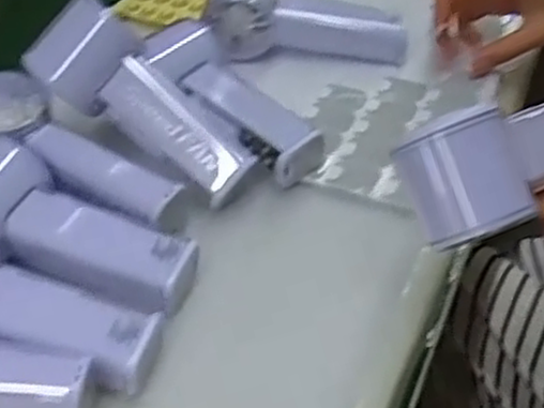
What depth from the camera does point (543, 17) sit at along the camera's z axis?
0.551m

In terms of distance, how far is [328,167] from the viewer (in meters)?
0.522

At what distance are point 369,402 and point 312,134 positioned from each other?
0.570 feet

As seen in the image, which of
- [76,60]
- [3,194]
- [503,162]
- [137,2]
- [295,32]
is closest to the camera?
[503,162]

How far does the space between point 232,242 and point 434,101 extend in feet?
0.624

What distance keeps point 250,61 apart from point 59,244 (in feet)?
0.782

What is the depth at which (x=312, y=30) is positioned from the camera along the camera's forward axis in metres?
0.594

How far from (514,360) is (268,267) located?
0.260 metres

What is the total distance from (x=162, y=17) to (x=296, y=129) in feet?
0.690

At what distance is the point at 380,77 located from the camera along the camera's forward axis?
0.599 meters

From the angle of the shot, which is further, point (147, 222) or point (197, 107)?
point (197, 107)

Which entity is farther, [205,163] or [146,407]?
[205,163]

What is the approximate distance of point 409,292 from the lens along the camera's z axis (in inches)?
17.67

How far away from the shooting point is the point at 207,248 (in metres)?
0.478

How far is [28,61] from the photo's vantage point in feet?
1.582

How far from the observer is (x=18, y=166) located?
1.484 ft

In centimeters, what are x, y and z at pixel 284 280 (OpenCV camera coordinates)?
(0.7, 4.4, 46.7)

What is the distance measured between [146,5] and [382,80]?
21.2 centimetres

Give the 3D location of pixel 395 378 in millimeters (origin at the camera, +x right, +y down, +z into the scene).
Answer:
(63, 89, 412)

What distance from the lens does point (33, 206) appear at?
0.442m

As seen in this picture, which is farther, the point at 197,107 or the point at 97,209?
the point at 197,107

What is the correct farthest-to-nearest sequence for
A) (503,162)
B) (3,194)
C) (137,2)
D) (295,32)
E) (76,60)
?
(137,2) > (295,32) > (76,60) > (3,194) > (503,162)

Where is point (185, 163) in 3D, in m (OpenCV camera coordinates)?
(-0.051, -0.024, 0.480)
